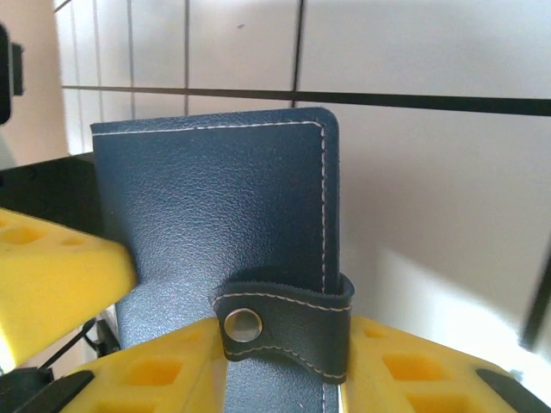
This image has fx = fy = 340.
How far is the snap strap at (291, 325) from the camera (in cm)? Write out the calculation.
True size ≈ 3.2 cm
Opposite edges: (218, 320), (350, 330)
Apparent size = √((350 − 218)² + (330 − 320)²) = 132 px
Distance from the camera = focal length × true size / apparent size = 340 × 3.2 / 132 = 8.2 cm
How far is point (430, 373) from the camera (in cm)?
6.9
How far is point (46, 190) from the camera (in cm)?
15.9
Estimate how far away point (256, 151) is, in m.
0.08
